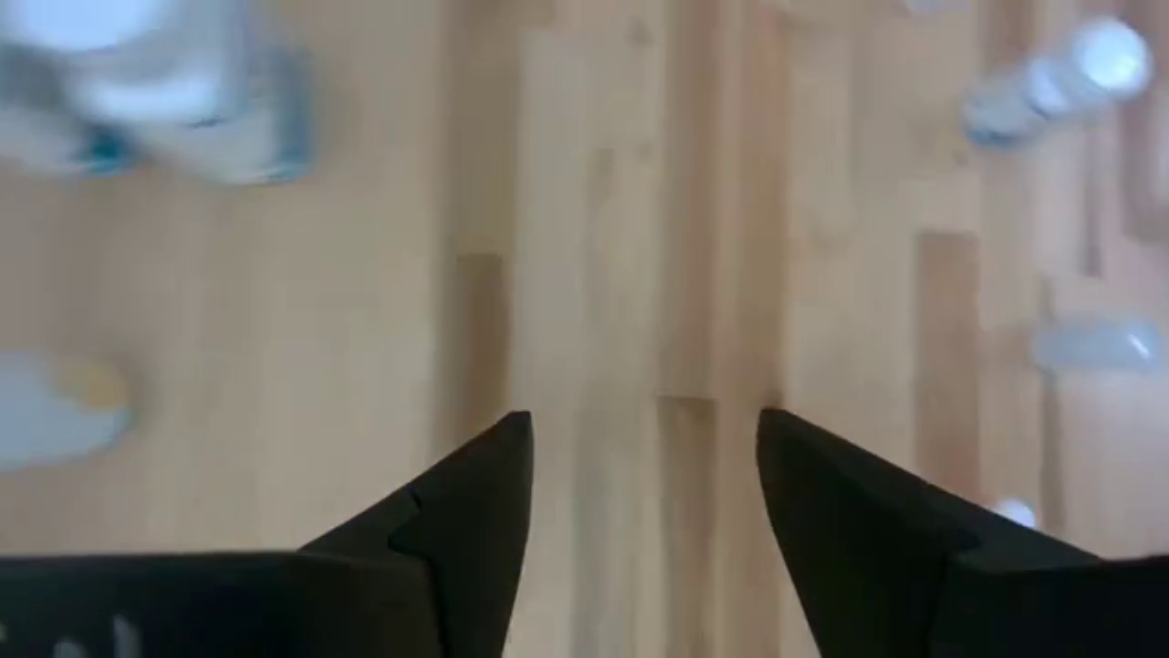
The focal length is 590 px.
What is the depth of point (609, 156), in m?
0.38
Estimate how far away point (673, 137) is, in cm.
38.2
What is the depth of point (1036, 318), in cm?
39.6
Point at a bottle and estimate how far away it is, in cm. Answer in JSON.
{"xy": [1082, 79], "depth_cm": 32.2}
